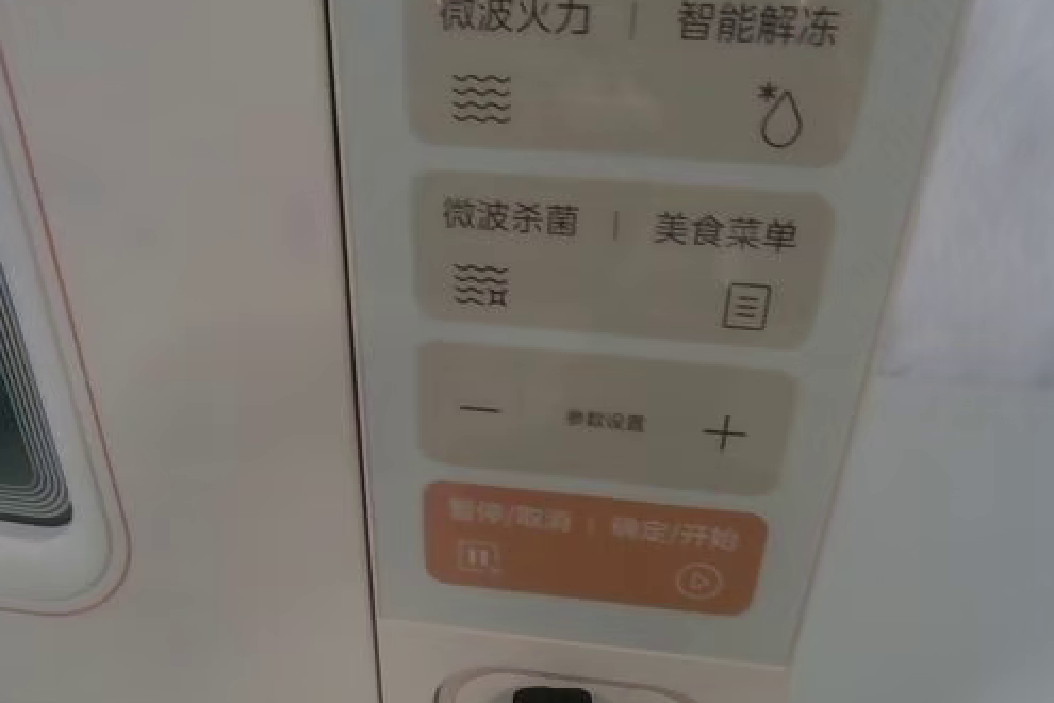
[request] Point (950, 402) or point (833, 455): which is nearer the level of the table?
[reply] Point (950, 402).
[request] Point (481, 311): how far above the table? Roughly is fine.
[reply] Approximately 132 millimeters.
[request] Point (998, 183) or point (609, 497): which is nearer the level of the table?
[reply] Point (998, 183).
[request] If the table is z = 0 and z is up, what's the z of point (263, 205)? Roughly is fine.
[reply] Approximately 145 millimeters.
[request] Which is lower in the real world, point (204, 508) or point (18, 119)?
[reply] Point (204, 508).
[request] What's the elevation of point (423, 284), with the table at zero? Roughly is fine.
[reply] Approximately 135 millimeters.
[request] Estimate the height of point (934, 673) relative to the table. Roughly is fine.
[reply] Approximately 0 millimeters.
